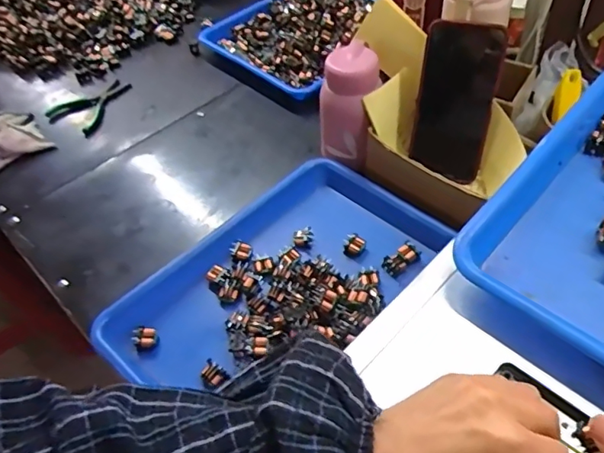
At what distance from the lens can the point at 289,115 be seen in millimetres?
739

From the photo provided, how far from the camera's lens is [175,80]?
823mm

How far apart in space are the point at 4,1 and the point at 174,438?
0.933 m

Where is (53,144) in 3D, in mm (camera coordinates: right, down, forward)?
(-344, -113, 730)

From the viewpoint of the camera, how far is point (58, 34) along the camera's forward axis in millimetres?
886

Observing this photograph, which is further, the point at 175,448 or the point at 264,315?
the point at 264,315

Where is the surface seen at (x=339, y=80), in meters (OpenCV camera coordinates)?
(0.042, -0.161, 0.580)

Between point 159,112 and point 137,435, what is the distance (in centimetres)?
60.4

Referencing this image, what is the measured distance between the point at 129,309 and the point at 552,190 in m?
0.396

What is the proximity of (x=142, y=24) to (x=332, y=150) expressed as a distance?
1.561 ft

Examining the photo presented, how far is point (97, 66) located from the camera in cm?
84.6

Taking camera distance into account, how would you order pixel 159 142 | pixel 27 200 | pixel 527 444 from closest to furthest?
pixel 527 444, pixel 27 200, pixel 159 142

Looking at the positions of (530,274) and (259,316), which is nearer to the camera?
(530,274)

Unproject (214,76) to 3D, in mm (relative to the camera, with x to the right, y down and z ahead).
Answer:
(-136, -233, 823)

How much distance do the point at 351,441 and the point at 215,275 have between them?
31.7cm

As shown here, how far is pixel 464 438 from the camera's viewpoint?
236 mm

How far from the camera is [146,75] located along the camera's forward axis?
0.841 meters

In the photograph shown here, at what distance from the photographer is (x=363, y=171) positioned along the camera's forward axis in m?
0.642

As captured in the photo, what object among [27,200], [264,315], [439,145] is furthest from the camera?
[439,145]

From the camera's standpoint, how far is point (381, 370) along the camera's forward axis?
32.7cm

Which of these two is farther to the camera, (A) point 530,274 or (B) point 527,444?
(A) point 530,274

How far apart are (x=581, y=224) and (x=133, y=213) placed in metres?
0.482

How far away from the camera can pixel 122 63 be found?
0.862 metres
